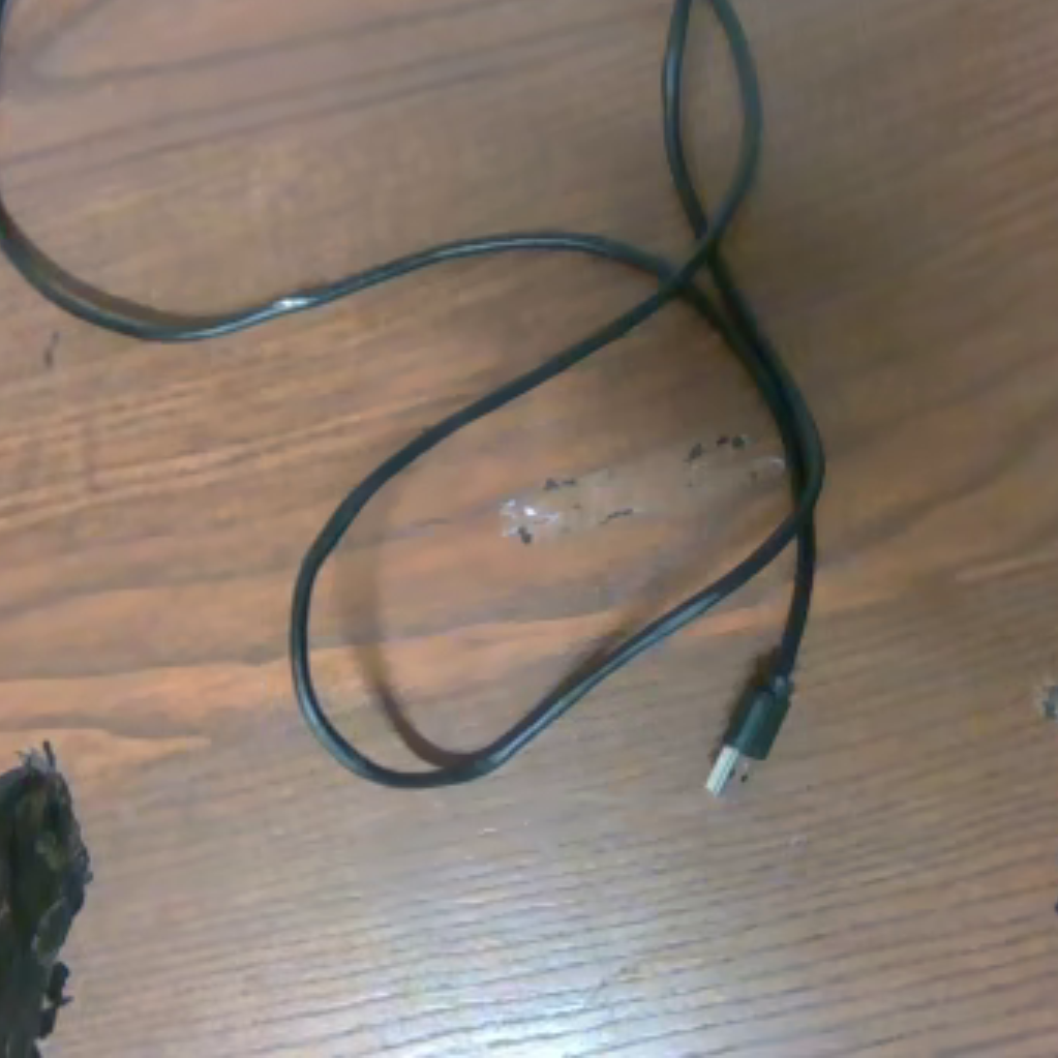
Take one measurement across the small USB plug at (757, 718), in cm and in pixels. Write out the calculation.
Real span ≈ 3.5 cm
Opposite edges: (720, 794), (779, 675)
Span in pixels = sqrt((779 - 720)^2 + (794 - 675)^2) = 133 px
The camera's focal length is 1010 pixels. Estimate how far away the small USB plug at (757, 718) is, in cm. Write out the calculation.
Depth = focal length * real span / span in pixels = 1010 * 3.5 / 133 = 26.6 cm
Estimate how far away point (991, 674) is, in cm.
26.4
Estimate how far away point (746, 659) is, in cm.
27.4
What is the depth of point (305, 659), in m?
0.288
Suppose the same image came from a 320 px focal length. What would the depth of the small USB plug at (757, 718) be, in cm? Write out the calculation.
Depth = focal length * real span / span in pixels = 320 * 3.5 / 133 = 8.4 cm
